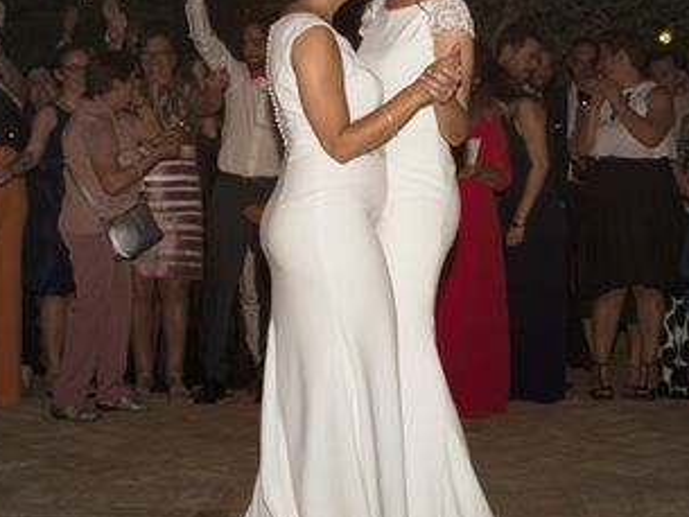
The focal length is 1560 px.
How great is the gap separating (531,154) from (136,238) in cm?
229

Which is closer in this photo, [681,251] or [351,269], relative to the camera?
[351,269]

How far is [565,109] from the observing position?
10948mm

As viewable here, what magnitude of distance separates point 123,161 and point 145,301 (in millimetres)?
945

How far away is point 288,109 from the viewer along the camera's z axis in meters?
5.05

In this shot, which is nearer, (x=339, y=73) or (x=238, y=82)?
(x=339, y=73)

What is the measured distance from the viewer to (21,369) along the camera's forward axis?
9.47 m

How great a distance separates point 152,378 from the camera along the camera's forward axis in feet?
32.3

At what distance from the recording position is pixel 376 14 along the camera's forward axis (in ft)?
19.2

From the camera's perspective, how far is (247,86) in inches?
365

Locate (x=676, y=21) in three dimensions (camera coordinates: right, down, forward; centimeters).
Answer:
(484, -345, 2252)

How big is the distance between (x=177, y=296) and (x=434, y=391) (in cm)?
430

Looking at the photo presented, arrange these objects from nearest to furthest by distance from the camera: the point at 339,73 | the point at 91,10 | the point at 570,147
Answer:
1. the point at 339,73
2. the point at 570,147
3. the point at 91,10

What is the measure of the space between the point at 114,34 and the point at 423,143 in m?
5.19

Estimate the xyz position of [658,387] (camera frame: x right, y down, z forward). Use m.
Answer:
(1.87, 0.76, 9.32)

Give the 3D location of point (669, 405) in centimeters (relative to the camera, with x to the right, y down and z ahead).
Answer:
(185, 83, 888)

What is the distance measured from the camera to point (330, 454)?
5.01 meters

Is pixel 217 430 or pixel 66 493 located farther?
pixel 217 430

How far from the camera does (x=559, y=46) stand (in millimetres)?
23506

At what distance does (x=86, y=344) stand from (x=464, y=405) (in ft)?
6.89

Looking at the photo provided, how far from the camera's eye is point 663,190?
926 centimetres

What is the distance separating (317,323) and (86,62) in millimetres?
4461

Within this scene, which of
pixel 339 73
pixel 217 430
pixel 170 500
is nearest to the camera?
pixel 339 73
